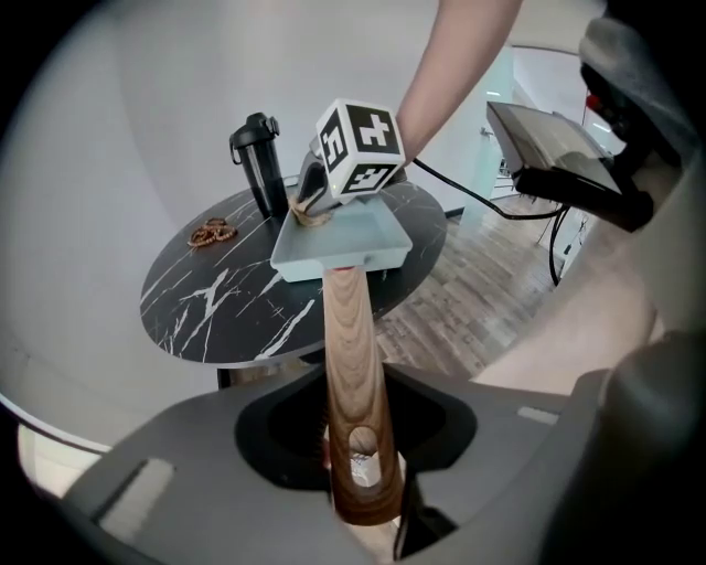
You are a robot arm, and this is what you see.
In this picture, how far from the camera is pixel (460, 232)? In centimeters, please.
141.5 cm
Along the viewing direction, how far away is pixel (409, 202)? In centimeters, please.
35.1 cm
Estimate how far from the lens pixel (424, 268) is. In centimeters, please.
20.8 cm
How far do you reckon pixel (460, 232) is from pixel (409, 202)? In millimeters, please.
1437 mm
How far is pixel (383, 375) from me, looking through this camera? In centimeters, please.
8.9 cm
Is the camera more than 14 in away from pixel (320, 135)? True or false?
False
